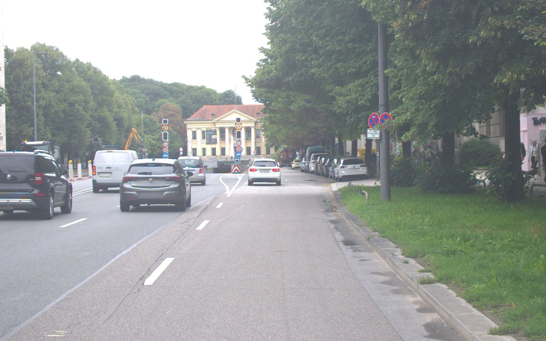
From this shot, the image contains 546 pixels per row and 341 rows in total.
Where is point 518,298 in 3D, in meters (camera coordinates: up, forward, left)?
(-1.21, 9.48, -2.34)

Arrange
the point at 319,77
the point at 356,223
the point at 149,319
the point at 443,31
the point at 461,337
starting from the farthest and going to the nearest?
1. the point at 319,77
2. the point at 356,223
3. the point at 443,31
4. the point at 149,319
5. the point at 461,337

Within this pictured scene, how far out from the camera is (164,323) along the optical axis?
29.7 ft

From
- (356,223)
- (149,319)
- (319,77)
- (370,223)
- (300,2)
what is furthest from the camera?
(319,77)

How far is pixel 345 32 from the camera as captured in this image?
97.0 ft

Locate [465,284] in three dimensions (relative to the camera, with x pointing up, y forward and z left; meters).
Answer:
(-1.20, 10.47, -2.03)

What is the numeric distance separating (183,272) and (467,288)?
424 cm

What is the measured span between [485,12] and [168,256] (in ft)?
20.1

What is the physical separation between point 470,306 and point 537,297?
0.66 meters

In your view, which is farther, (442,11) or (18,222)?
(18,222)

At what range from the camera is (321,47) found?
106ft

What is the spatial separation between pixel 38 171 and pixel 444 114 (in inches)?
367

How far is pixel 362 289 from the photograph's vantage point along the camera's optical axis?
37.1 feet

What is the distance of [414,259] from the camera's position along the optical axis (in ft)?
43.8

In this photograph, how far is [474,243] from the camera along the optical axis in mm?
13990

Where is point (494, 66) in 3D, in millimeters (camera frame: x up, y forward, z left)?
(1811, 17298, -3873)

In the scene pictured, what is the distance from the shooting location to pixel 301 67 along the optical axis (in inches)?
1301

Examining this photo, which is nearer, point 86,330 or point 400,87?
point 86,330

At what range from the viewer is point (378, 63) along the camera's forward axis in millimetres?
28607

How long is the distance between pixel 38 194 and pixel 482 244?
12.1m

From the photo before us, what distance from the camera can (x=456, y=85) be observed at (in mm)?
17467

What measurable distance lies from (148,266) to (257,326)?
5.01 m

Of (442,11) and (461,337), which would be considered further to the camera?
(442,11)
